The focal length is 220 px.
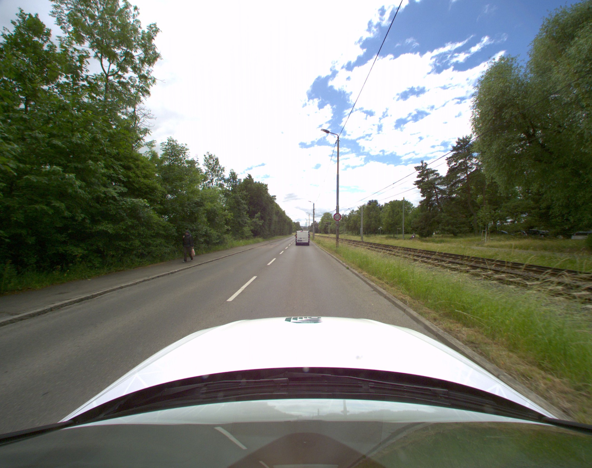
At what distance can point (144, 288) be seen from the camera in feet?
21.2

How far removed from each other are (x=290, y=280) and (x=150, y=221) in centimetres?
710

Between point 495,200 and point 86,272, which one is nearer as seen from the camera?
point 86,272

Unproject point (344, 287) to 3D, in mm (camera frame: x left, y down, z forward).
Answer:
(-1272, 1560, 6411)

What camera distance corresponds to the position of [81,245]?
771 centimetres

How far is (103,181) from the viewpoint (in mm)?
8176

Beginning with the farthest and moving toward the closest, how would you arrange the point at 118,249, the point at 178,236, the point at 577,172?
1. the point at 577,172
2. the point at 178,236
3. the point at 118,249

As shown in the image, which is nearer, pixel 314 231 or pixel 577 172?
pixel 577 172

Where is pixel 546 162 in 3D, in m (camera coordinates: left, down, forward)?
(-19.39, -5.41, 17.41)

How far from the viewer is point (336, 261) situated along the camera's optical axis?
39.6ft

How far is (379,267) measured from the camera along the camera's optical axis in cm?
768

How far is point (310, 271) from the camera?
9.05 metres

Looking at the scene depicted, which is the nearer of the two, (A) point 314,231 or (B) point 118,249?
(B) point 118,249

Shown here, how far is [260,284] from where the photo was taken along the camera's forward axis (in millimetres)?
6736

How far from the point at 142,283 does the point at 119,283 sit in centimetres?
59

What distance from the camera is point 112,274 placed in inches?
318

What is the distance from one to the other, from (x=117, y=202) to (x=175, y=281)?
4130mm

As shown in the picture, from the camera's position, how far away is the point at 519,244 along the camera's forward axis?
21.1 meters

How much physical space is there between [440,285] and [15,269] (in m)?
10.0

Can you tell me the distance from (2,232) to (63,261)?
1.92m

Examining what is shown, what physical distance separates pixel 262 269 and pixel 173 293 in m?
4.06

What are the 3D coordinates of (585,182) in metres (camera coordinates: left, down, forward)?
(-19.95, -3.44, 15.48)

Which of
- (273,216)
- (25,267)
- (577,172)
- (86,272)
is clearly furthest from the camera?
(273,216)
